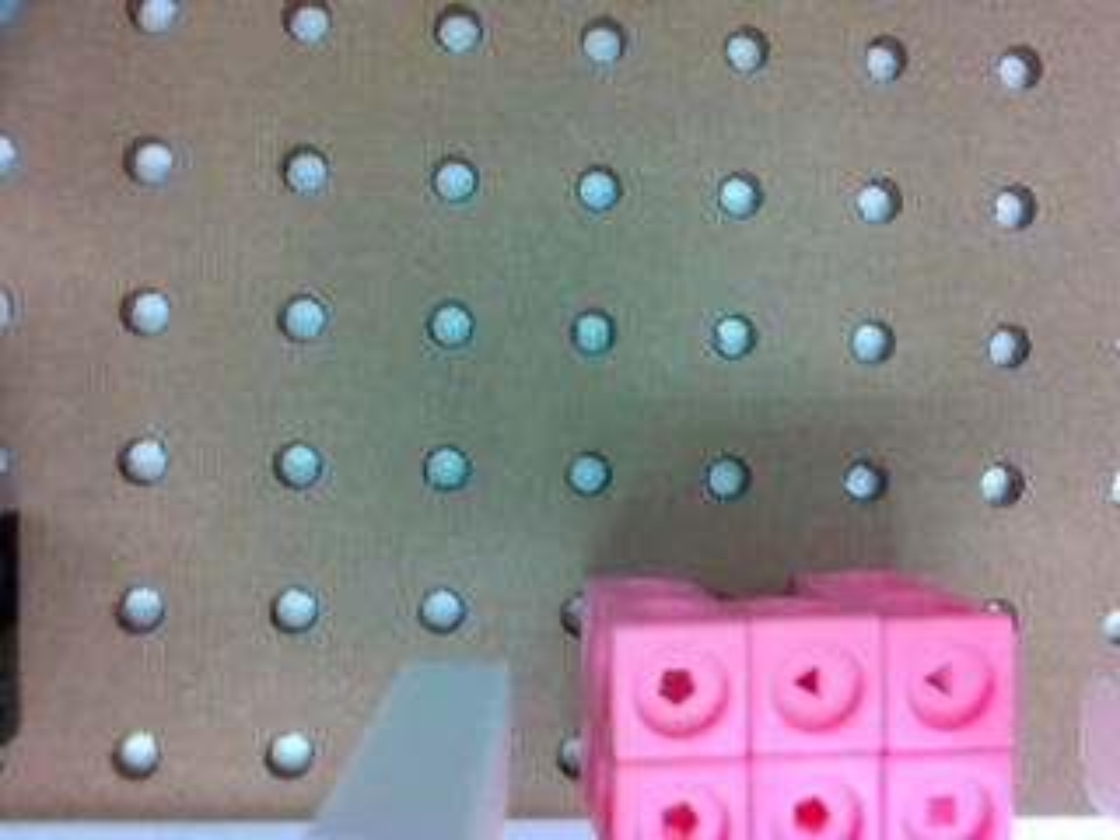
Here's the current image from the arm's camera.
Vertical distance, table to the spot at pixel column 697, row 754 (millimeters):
39
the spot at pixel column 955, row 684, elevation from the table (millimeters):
38
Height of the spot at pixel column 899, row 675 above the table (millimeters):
39
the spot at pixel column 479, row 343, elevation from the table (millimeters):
0
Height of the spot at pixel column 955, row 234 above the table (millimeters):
0
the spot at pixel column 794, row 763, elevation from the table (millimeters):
39
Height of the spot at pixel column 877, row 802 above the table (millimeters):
39
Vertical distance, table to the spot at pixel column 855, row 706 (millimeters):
39
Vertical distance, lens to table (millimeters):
188
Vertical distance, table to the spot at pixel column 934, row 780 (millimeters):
39
